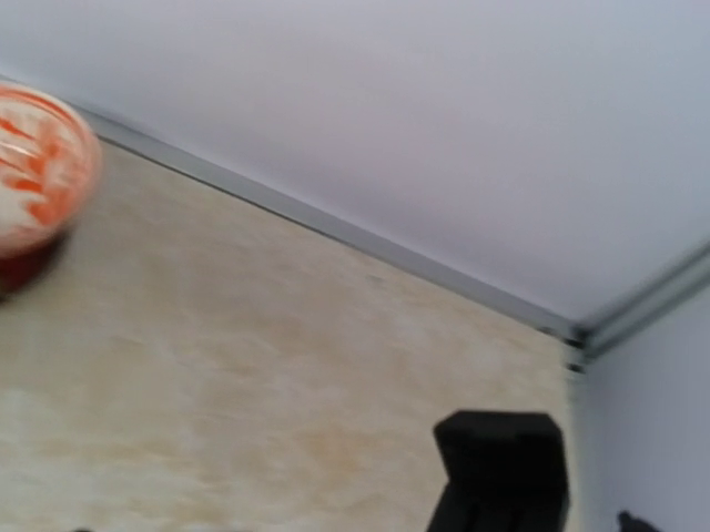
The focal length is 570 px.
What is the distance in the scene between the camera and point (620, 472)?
469 mm

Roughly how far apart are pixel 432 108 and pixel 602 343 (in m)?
0.311

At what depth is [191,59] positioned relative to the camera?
37.9 centimetres

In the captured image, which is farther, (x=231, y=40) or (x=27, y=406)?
(x=231, y=40)

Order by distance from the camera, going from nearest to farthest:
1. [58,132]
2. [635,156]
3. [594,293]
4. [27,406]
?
[27,406], [58,132], [635,156], [594,293]

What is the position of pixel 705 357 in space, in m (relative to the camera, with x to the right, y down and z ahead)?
(0.307, 0.079, 0.439)

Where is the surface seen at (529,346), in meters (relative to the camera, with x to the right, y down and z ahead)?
(0.159, 0.071, 0.484)

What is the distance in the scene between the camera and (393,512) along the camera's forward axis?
0.332m

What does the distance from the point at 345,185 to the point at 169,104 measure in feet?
0.496

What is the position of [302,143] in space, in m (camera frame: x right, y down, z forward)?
(-0.036, -0.093, 0.424)

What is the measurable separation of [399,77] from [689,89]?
205 mm

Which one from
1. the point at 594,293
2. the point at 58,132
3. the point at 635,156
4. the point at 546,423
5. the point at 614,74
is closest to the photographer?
the point at 546,423

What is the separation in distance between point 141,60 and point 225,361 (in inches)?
8.84

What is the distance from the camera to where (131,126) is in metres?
0.426

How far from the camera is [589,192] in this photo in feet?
1.409

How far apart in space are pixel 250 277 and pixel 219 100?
13.4 centimetres

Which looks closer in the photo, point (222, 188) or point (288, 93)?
point (288, 93)

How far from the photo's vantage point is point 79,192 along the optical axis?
28.3 cm

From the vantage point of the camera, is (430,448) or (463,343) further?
(463,343)

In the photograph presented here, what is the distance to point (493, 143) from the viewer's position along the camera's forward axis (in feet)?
1.334

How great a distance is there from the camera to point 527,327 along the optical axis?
49.7 cm

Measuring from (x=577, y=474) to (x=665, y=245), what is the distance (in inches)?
8.42

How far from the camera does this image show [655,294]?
19.37 inches
